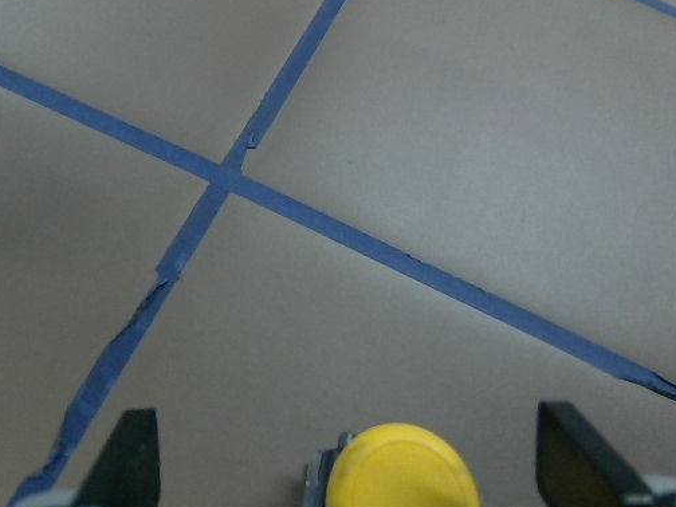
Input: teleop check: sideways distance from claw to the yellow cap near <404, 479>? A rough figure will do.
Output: right by 14 mm
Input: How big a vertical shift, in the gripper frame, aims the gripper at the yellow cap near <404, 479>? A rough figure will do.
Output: down by 9 mm
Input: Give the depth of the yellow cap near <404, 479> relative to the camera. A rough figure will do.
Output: 149 mm
